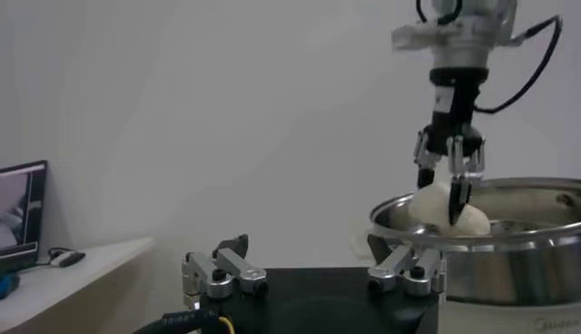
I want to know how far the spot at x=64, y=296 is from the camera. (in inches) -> Approximately 17.1 in.
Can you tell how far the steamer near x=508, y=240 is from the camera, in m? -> Approximately 0.274 m.
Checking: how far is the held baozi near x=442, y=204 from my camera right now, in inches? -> Approximately 15.6 in.
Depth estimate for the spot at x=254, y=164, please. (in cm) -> Approximately 69.7 cm.
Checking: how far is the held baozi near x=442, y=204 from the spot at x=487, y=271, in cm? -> Approximately 12.7 cm.
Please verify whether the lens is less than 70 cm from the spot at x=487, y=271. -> Yes.
